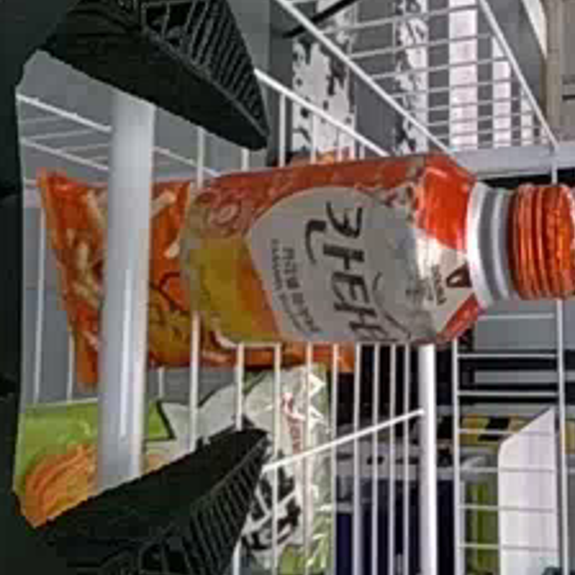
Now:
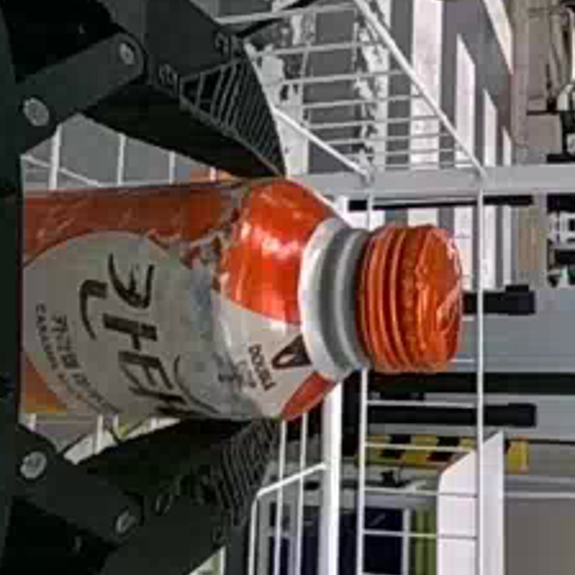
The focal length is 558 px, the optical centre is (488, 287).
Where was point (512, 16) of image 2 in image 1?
[545, 0]
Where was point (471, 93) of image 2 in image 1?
[506, 80]
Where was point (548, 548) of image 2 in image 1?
out of view
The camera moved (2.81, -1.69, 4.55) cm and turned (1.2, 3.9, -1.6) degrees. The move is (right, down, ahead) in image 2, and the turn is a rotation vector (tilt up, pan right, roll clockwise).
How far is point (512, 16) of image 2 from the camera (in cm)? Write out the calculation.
In image 1: (545, 0)
Lens distortion: small
Corrected for the turn = (545, 0) rotated by (-1.2, -3.9, 1.6) degrees = (514, 17)
Disparity in x = 514 - 512 = 2 px, too small to triangulate
Depth by eye ≈ 602.8 cm
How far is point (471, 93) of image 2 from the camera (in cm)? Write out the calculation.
In image 1: (506, 80)
Lens distortion: small
Corrected for the turn = (506, 80) rotated by (-1.2, -3.9, 1.6) degrees = (474, 93)
Disparity in x = 474 - 471 = 3 px, too small to triangulate
Depth by eye ≈ 440.1 cm
